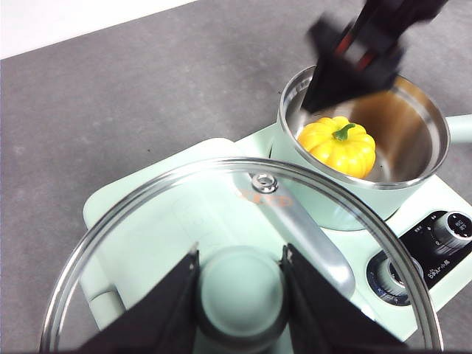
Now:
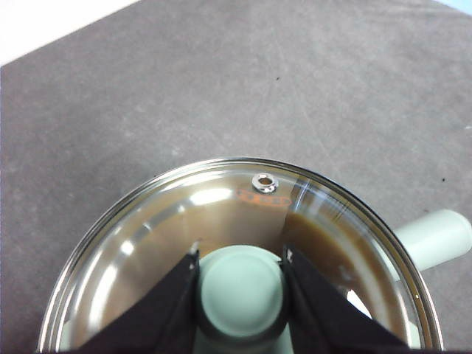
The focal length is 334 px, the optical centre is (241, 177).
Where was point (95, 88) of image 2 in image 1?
[241, 32]
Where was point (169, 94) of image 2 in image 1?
[292, 44]
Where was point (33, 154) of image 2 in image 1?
[201, 64]
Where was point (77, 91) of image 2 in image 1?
[229, 31]
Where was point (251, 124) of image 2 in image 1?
hidden
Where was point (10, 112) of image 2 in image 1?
[185, 37]
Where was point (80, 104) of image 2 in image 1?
[231, 40]
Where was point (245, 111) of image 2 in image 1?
hidden
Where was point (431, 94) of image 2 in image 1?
out of view
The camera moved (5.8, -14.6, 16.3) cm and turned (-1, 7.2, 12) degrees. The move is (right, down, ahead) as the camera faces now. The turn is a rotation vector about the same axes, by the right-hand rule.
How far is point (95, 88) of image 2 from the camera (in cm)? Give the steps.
Match in image 1: (241, 32)
Lens distortion: small
Corrected for the turn = (241, 32) rotated by (1, -7.2, -12) degrees = (167, 31)
Parallax in x = 167 - 95 = 72 px
Pixels from centre = 167 - 241 = -74 px
Depth = (focal length × move right - pixels from centre × move ahead) / parallax = (334 × 5.8 - (-74) × 16.3) / 72 = (1937.2 - (-1206.2)) / 72 = 3143.4 / 72 = 43.7 cm
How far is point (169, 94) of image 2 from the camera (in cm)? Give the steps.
Match in image 1: (292, 44)
Lens distortion: small
Corrected for the turn = (292, 44) rotated by (1, -7.2, -12) degrees = (221, 35)
Parallax in y = 35 - 94 = -59 px
Pixels from centre = 35 - 177 = -142 px
Depth = (focal length × move down - pixels from centre × move ahead) / parallax = (334 × (-14.6) - (-142) × 16.3) / (-59) = (-4876.4 - (-2314.6)) / (-59) = -2561.8 / (-59) = 43.4 cm
